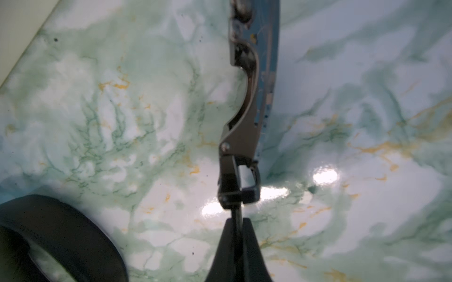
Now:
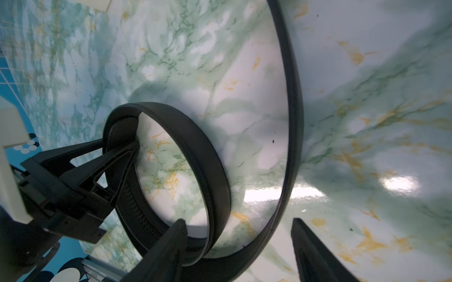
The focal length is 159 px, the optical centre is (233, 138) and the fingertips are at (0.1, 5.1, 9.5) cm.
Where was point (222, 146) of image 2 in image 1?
[150, 254]
